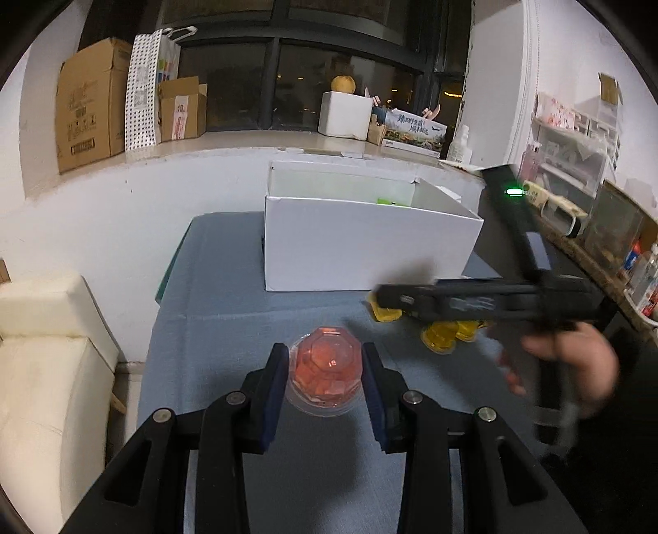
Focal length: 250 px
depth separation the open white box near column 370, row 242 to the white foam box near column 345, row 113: 0.48 meters
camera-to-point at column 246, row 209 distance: 0.52 meters
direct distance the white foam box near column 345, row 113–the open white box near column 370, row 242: 0.75 meters
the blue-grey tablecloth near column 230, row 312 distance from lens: 0.27 meters
